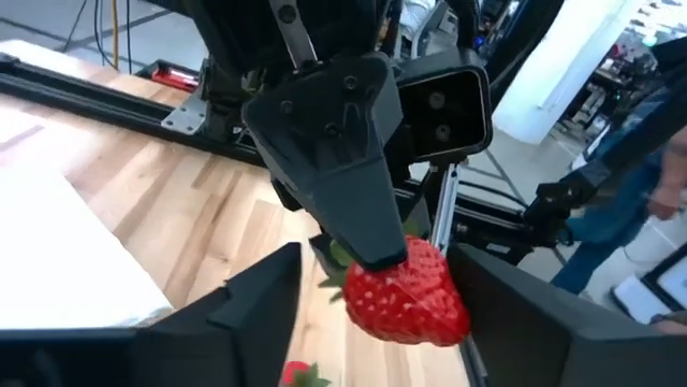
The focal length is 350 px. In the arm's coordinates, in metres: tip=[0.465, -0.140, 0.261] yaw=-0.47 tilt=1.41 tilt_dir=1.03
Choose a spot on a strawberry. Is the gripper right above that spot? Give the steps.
Strawberry: at (408, 296)
Where the gripper would land: (378, 257)
Error right in the image ≈ 0.002 m
Error up in the image ≈ -0.022 m
Image right, in the arm's axes = (cos(yaw), sin(yaw)) = (cos(-0.47), sin(-0.47)) = (0.892, -0.453)
Image up, in the arm's axes = (-sin(yaw), cos(yaw)) = (0.453, 0.892)
Move = error right × image right + error up × image up = 0.002 × (0.892, -0.453) + (-0.022) × (0.453, 0.892) = (-0.008, -0.021) m
Goal = tip + move = (0.465, -0.140) + (-0.008, -0.021) = (0.457, -0.161) m
Length of the move = √((-0.008)² + (-0.021)²) = 0.022 m
Lined up (within 0.02 m)? 0.022 ≥ 0.02, so no
